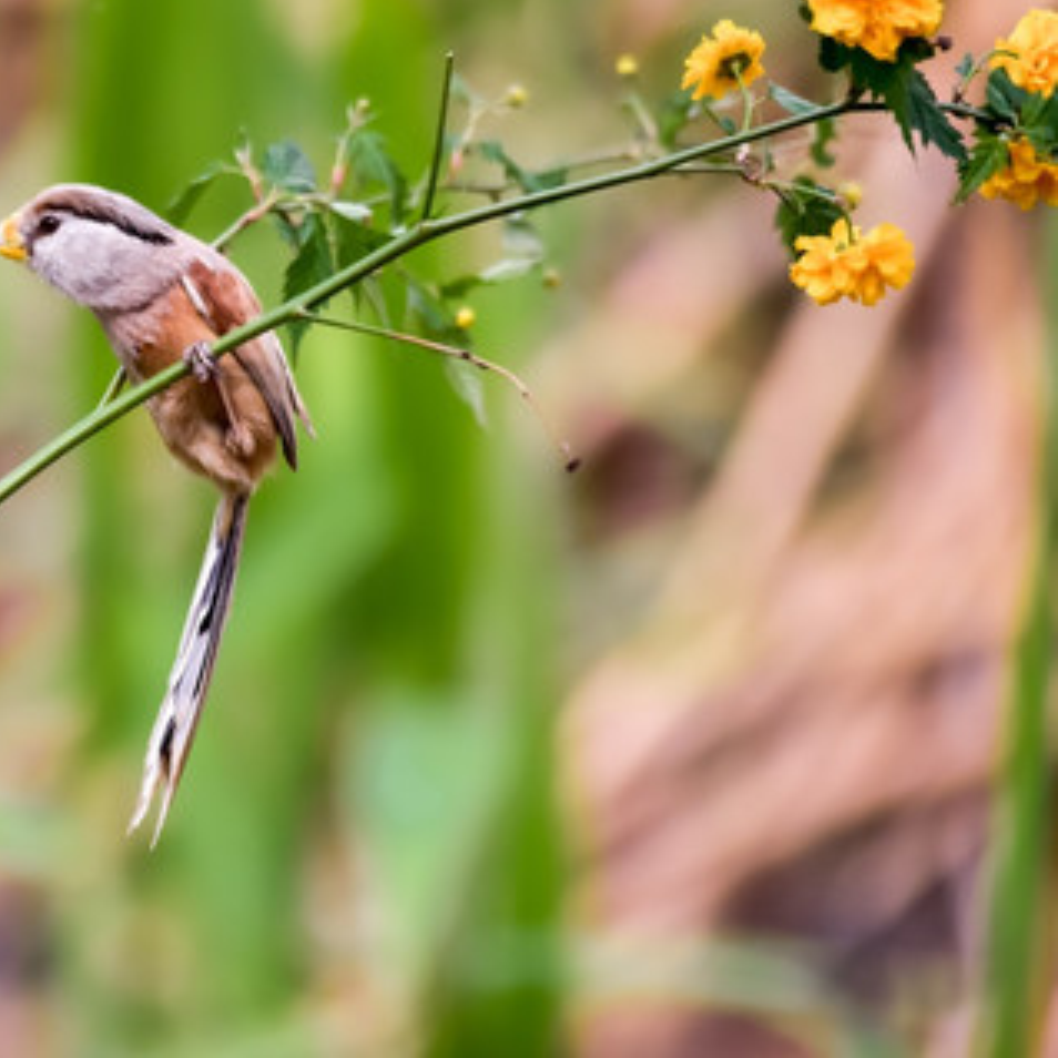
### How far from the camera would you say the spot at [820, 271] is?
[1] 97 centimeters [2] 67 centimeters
[1]

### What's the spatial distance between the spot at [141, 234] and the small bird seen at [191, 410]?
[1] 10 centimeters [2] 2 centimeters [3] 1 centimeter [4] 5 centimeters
[4]

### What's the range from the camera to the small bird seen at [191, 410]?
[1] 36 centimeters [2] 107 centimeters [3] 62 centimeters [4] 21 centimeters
[2]

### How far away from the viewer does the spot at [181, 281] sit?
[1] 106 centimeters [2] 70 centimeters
[1]

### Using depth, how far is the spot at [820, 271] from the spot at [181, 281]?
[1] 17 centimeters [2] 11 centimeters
[1]

